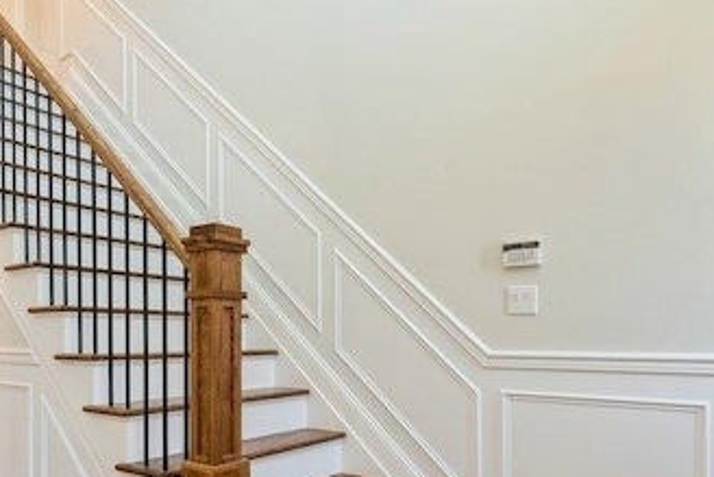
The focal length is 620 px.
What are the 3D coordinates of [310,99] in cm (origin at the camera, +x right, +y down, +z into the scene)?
(-24, -66, 318)

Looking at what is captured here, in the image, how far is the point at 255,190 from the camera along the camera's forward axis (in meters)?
3.30

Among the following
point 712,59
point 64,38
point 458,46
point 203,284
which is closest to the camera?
point 203,284

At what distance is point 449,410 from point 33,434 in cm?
178

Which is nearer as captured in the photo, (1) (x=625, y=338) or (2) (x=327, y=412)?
(1) (x=625, y=338)

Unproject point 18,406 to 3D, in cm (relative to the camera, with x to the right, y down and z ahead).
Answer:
(-152, 75, 261)

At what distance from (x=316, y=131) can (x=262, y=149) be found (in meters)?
0.34

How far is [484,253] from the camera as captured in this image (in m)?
2.55

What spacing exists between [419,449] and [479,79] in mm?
1543

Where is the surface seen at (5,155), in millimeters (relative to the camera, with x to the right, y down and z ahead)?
(-1963, -451, 3419)

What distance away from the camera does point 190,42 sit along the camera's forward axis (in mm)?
3765

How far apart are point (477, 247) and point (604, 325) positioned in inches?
22.2

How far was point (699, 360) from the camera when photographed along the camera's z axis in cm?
211

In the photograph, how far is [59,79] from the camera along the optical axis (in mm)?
4557

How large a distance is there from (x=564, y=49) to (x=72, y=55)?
3.48 meters

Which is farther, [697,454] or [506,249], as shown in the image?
[506,249]

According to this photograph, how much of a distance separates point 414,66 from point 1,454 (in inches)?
101

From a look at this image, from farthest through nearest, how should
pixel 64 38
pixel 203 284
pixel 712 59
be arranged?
pixel 64 38
pixel 712 59
pixel 203 284

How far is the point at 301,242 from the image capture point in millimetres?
3088

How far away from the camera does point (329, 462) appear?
2.68m

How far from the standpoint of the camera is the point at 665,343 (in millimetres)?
2188

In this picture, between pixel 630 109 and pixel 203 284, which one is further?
pixel 630 109

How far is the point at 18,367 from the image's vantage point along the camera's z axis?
8.60 ft
